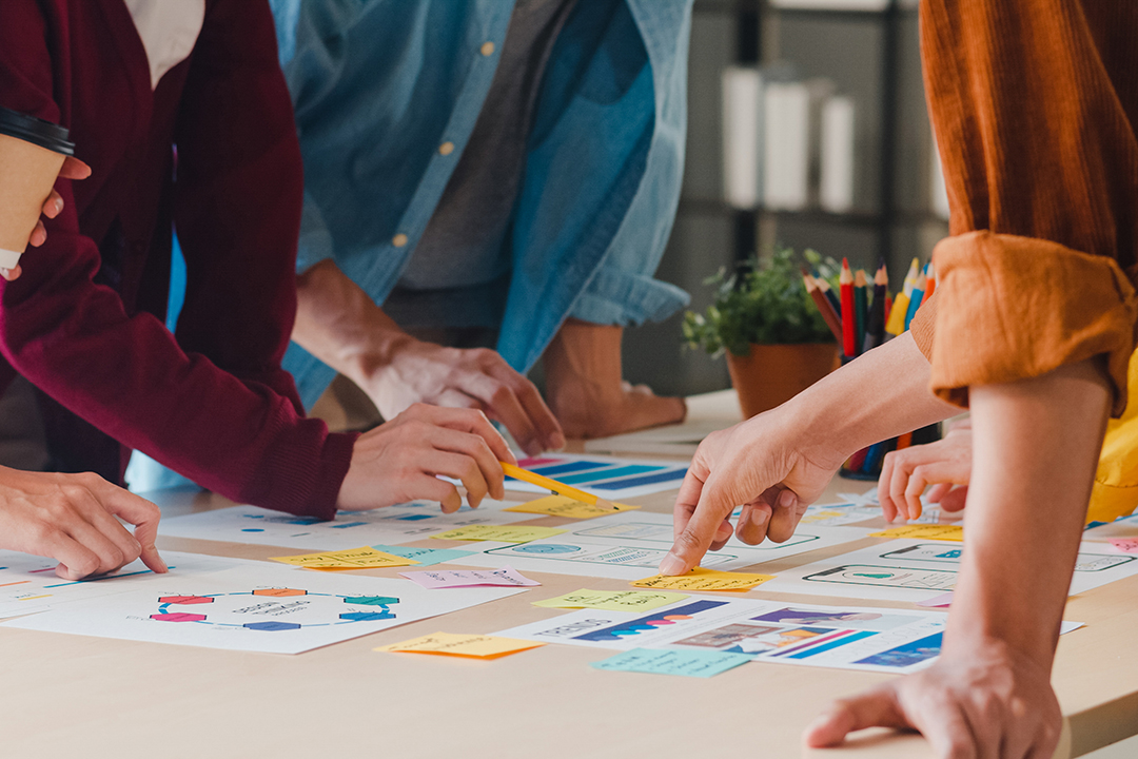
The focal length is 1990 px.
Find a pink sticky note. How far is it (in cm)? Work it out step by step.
Location: (470, 578)
Edges: (399, 575), (540, 583)
Size in pixels = √((540 − 399)² + (583 − 575)²) = 141 px
Physical size ≈ 8.5 cm
Distance = focal length × physical size ÷ size in pixels = 1990 × 8.5 ÷ 141 = 120.0 cm
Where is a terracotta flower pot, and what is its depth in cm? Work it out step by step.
Location: (779, 372)
Edges: (736, 388), (837, 352)
Size in pixels = √((837 − 736)² + (388 − 352)²) = 107 px
Physical size ≈ 10.1 cm
Distance = focal length × physical size ÷ size in pixels = 1990 × 10.1 ÷ 107 = 187.8 cm
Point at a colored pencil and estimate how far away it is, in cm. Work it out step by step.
Location: (555, 486)
Edges: (498, 462), (615, 509)
Size in pixels = √((615 − 498)² + (509 − 462)²) = 126 px
Physical size ≈ 9.2 cm
Distance = focal length × physical size ÷ size in pixels = 1990 × 9.2 ÷ 126 = 145.3 cm
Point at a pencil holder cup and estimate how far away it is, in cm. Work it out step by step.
Location: (879, 451)
Edges: (841, 474), (939, 426)
Size in pixels = √((939 − 841)² + (474 − 426)²) = 109 px
Physical size ≈ 9.0 cm
Distance = focal length × physical size ÷ size in pixels = 1990 × 9.0 ÷ 109 = 164.3 cm
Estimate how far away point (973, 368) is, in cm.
91.6
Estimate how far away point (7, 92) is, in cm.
128.3
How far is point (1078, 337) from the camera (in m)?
0.906
